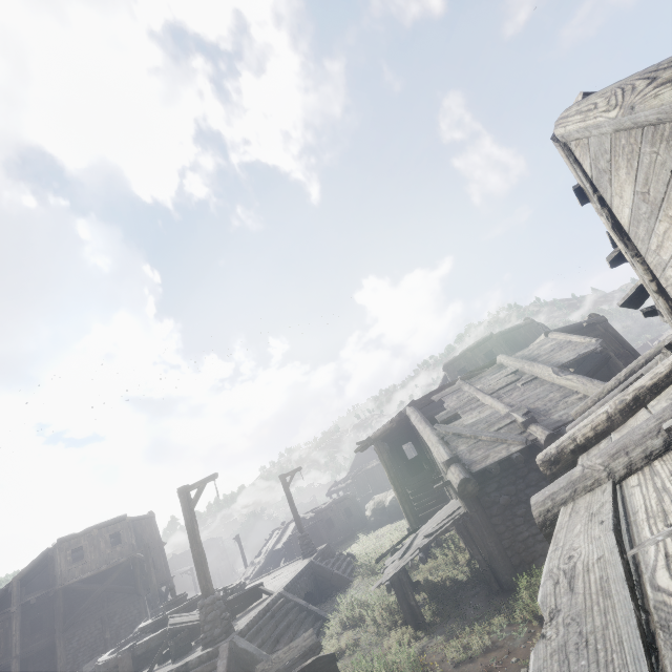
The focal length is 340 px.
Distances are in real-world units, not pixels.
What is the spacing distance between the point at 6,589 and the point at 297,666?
28819 millimetres

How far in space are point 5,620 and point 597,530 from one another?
38502 mm

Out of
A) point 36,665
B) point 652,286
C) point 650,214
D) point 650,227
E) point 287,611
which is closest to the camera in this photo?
point 650,214

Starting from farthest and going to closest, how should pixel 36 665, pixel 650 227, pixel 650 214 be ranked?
1. pixel 36 665
2. pixel 650 227
3. pixel 650 214

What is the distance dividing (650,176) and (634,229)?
6.34 feet

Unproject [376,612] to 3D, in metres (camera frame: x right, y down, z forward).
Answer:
(1.20, 8.22, 9.98)

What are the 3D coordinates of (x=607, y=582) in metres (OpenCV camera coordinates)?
(1.04, 0.94, 1.28)

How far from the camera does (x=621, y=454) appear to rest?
229 centimetres

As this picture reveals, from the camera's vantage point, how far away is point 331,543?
29.4 m

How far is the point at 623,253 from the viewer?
18.7ft

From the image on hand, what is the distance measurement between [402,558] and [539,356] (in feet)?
30.6

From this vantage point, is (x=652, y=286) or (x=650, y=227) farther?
(x=652, y=286)

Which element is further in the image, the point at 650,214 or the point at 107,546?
the point at 107,546

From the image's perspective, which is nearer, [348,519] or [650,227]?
[650,227]

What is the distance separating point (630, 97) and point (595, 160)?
5.60ft

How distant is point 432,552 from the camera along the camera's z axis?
42.9ft

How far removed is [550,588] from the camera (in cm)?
153

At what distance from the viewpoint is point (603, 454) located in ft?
7.91

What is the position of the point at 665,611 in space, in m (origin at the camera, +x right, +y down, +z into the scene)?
(1.03, 0.86, 1.05)

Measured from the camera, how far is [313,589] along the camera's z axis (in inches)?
614

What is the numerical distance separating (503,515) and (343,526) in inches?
1034

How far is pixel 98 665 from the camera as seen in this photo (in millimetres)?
13062

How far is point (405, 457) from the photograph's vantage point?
68.6ft
